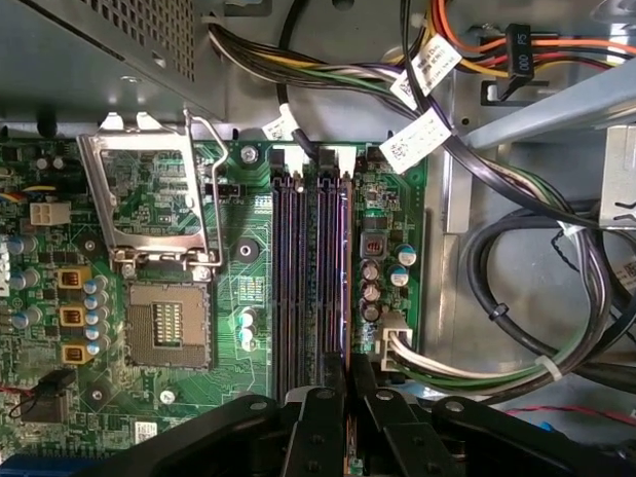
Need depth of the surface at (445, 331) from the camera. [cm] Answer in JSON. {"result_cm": 19.9}
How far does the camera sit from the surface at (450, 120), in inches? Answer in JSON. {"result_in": 7.1}
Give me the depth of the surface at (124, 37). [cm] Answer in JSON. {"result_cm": 10.1}
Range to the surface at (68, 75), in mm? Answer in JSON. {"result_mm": 113}
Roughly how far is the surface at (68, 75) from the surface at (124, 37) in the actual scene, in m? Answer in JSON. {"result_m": 0.025}
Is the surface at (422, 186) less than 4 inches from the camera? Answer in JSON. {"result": false}
